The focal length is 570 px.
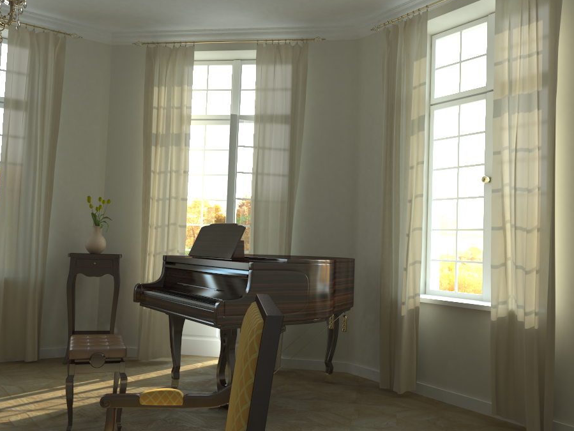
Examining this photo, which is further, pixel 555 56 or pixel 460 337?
pixel 460 337

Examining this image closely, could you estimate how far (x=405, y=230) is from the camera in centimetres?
498

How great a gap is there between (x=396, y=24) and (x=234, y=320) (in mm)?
3392

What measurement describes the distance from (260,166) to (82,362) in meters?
2.76

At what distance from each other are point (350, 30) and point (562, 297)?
136 inches

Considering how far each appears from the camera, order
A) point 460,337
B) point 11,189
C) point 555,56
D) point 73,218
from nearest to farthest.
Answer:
point 555,56 < point 460,337 < point 11,189 < point 73,218

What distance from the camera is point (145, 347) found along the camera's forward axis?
5988mm

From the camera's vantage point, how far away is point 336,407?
178 inches

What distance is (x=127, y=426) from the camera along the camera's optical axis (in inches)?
153

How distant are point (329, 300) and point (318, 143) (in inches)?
89.2

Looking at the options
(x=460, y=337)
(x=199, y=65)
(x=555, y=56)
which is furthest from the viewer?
(x=199, y=65)

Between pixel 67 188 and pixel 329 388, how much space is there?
3.50m

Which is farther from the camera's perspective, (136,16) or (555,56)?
(136,16)

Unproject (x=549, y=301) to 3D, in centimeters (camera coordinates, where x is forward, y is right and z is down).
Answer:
(391, 182, 60)

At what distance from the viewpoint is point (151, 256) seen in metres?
6.08

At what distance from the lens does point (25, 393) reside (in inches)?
183

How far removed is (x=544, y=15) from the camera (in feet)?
13.4

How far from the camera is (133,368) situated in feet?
18.6

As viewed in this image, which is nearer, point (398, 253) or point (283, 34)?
point (398, 253)

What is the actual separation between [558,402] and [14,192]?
522 cm

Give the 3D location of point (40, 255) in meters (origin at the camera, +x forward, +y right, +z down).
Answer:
(5.85, -2.53, 0.41)

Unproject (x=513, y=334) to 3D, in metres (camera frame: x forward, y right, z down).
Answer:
(4.24, 1.71, 0.90)

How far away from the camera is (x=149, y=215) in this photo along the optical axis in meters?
6.13
